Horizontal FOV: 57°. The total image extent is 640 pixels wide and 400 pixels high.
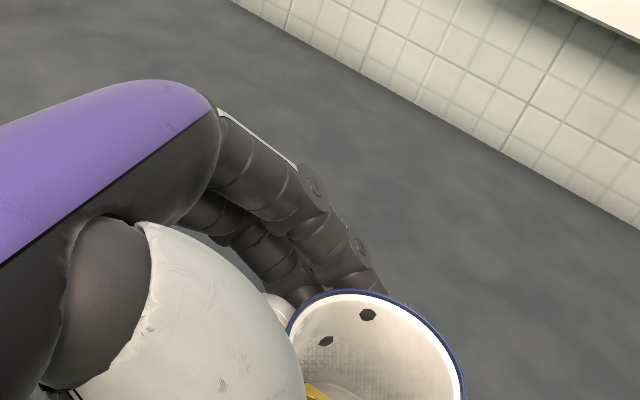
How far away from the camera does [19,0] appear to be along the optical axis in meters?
0.587

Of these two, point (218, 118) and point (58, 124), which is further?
point (218, 118)

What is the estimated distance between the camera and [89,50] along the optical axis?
554mm

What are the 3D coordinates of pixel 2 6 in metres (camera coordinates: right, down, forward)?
(-0.309, -0.188, 0.568)

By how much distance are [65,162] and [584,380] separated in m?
0.399

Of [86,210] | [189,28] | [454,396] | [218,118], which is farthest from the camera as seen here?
[189,28]

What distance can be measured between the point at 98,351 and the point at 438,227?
412mm

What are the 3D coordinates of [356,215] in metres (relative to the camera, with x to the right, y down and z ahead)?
(0.030, 0.013, 0.482)

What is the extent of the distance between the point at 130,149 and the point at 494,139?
56.1 centimetres

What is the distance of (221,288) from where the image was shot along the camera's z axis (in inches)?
5.31

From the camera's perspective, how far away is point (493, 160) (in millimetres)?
633

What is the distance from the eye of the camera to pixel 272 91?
1.973 feet

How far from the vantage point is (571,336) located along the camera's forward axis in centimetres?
44.6

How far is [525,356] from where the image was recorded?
41.4 centimetres

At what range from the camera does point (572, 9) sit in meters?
0.522

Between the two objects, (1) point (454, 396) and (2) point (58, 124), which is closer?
(2) point (58, 124)

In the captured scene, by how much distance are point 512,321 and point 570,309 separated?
0.066 metres

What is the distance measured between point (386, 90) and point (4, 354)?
625 millimetres

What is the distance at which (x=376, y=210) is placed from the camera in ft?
1.626

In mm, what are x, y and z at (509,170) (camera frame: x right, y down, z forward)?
(203, -32, 626)

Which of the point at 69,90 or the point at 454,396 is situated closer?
the point at 454,396

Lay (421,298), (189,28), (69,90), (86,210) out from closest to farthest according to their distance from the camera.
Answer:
(86,210)
(421,298)
(69,90)
(189,28)
